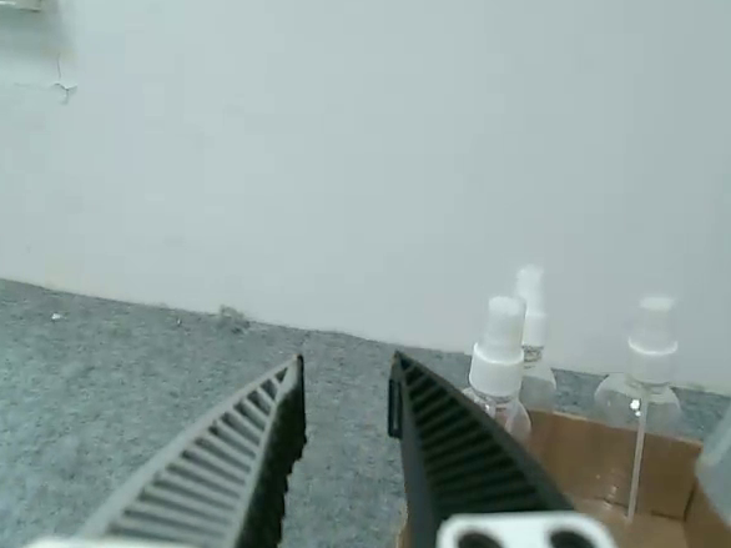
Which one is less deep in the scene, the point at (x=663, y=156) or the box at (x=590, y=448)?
the box at (x=590, y=448)

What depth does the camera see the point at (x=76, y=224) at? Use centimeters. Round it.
53 cm

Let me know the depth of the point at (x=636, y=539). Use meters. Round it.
0.32 m

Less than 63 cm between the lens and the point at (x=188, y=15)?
yes

